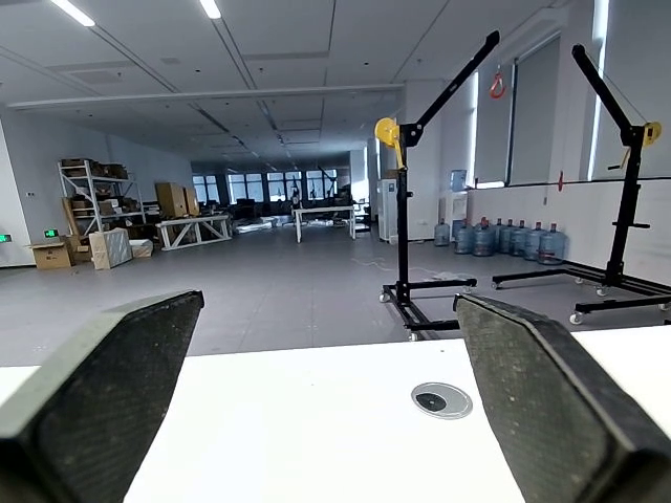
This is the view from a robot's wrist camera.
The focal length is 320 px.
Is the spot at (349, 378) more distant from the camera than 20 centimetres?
Yep
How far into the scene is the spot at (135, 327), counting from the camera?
About 6.6 centimetres
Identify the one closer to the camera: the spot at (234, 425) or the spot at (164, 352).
The spot at (164, 352)
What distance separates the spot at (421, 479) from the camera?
About 24.1 centimetres
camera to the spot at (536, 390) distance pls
About 6.0 centimetres
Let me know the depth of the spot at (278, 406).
About 33.5 centimetres
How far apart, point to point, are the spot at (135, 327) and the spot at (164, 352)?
About 1.2 centimetres
